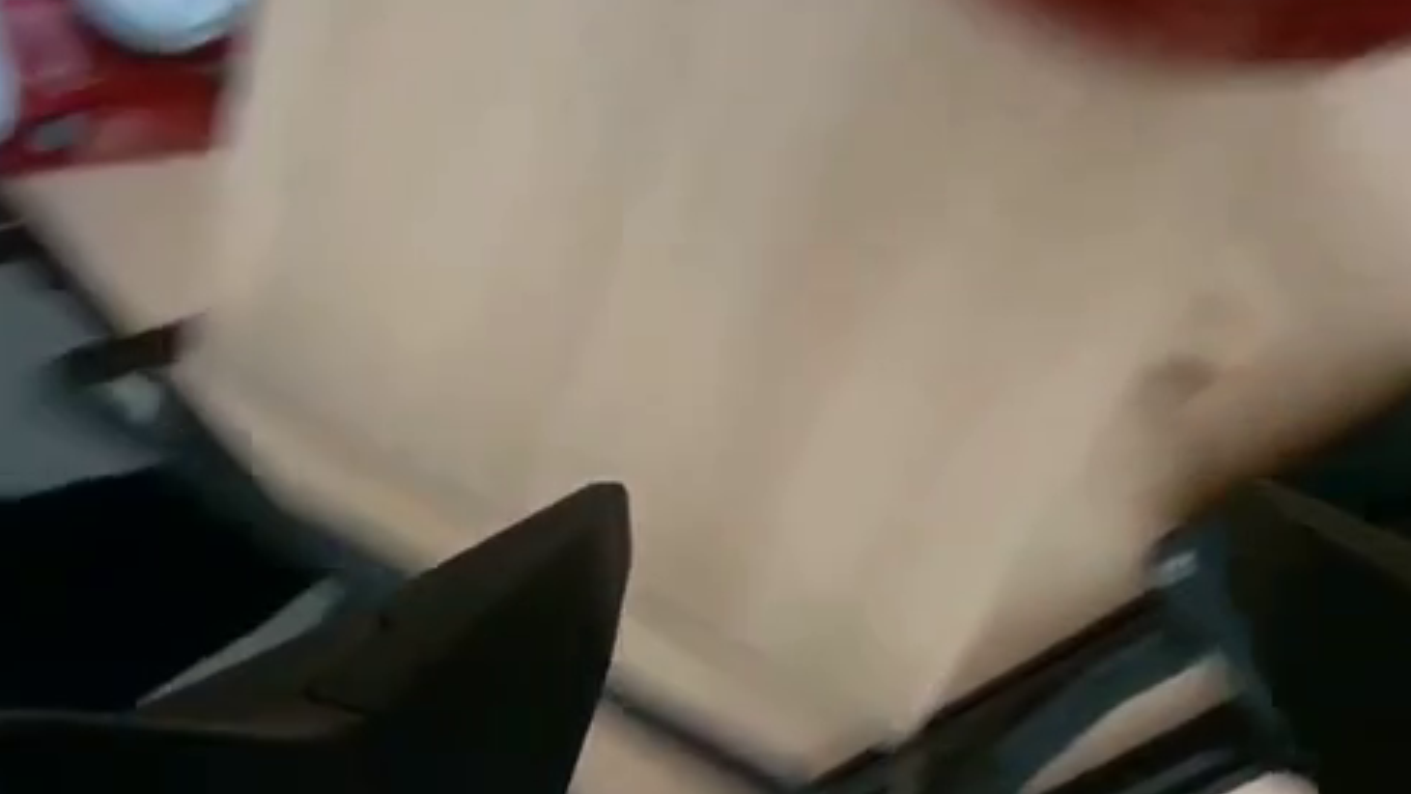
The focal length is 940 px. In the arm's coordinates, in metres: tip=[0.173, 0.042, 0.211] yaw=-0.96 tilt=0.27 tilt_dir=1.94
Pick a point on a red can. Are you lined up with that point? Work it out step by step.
Red can: pixel (47, 99)
Going straight down, the gripper lands at: (1006, 338)
Offset right in the image ≈ -0.260 m
Offset up in the image ≈ 0.043 m
Image right, in the arm's axes = (cos(yaw), sin(yaw)) = (cos(-0.96), sin(-0.96)) = (0.574, -0.819)
Image up, in the arm's axes = (-sin(yaw), cos(yaw)) = (0.819, 0.574)
Move = offset right · image right + offset up · image up = -0.260 · (0.574, -0.819) + 0.043 · (0.819, 0.574) = (-0.114, 0.238) m
Goal = tip + move = (0.173, 0.042) + (-0.114, 0.238) = (0.059, 0.280) m
Length of the move = √((-0.114)² + 0.238²) = 0.264 m
Lined up (within 0.02 m)? 0.264 ≥ 0.02, so no
